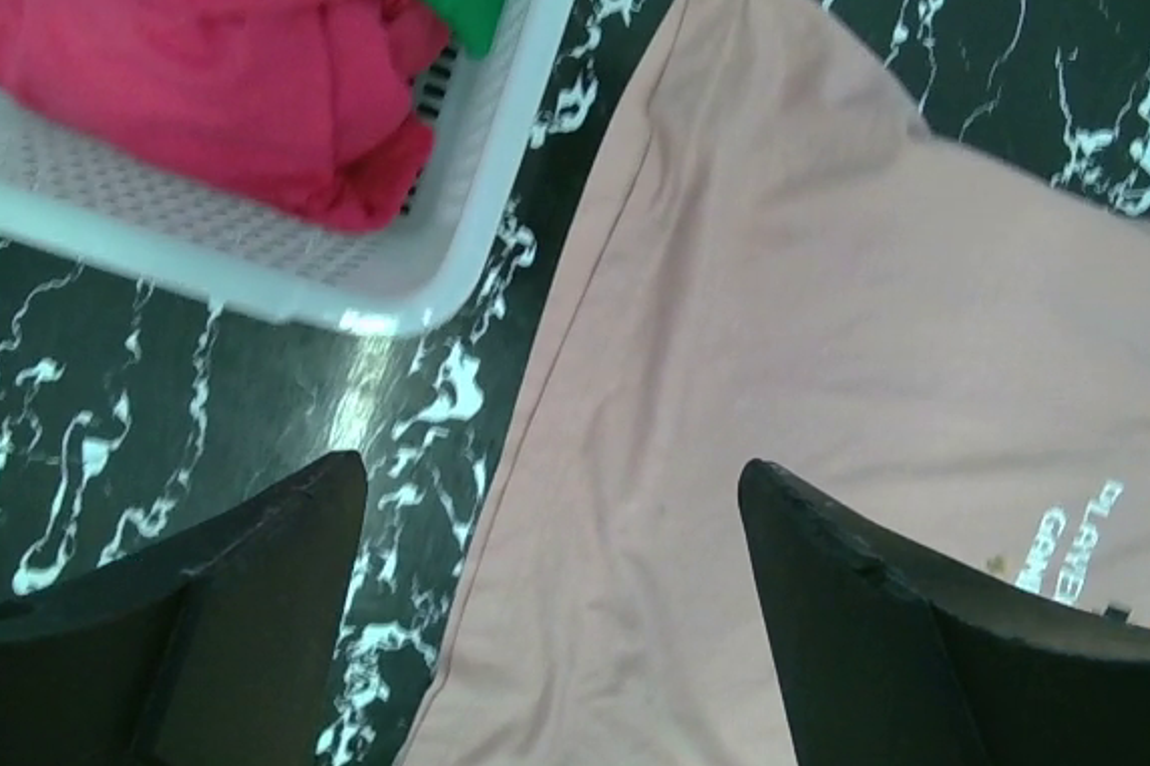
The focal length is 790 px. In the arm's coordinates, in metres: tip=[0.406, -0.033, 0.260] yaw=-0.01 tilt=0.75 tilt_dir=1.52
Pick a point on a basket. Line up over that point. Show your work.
Basket: at (45, 185)
Where the gripper would land: (537, 357)
Error right in the picture ≈ -0.186 m
Error up in the picture ≈ 0.070 m
Picture right, in the arm's axes = (cos(yaw), sin(yaw)) = (cos(-0.01), sin(-0.01)) = (1.000, -0.010)
Picture up, in the arm's axes = (-sin(yaw), cos(yaw)) = (0.010, 1.000)
Move = error right × picture right + error up × picture up = -0.186 × (1.000, -0.010) + 0.070 × (0.010, 1.000) = (-0.185, 0.072) m
Goal = tip + move = (0.406, -0.033) + (-0.185, 0.072) = (0.221, 0.039) m
Distance to move = √((-0.185)² + 0.072²) = 0.199 m
Lined up before the move (within 0.02 m)? 0.199 ≥ 0.02, so no
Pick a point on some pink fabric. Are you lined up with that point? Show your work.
Pink fabric: at (236, 35)
Where the gripper would land: (537, 357)
Error right in the picture ≈ -0.112 m
Error up in the picture ≈ 0.125 m
Picture right, in the arm's axes = (cos(yaw), sin(yaw)) = (cos(-0.01), sin(-0.01)) = (1.000, -0.010)
Picture up, in the arm's axes = (-sin(yaw), cos(yaw)) = (0.010, 1.000)
Move = error right × picture right + error up × picture up = -0.112 × (1.000, -0.010) + 0.125 × (0.010, 1.000) = (-0.111, 0.126) m
Goal = tip + move = (0.406, -0.033) + (-0.111, 0.126) = (0.295, 0.093) m
Distance to move = √((-0.111)² + 0.126²) = 0.168 m
Lined up (within 0.02 m)? 0.168 ≥ 0.02, so no
